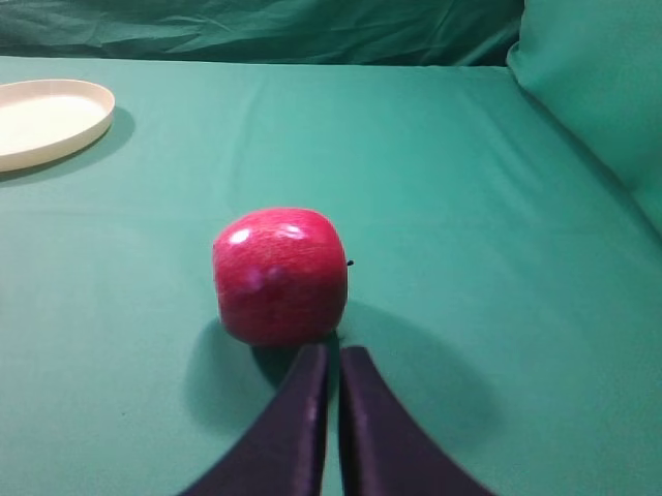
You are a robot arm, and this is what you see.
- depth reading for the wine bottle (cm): can't see any wine bottle
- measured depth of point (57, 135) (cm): 49.6
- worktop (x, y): (435, 187)
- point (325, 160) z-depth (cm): 46.7
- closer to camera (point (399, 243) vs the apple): apple
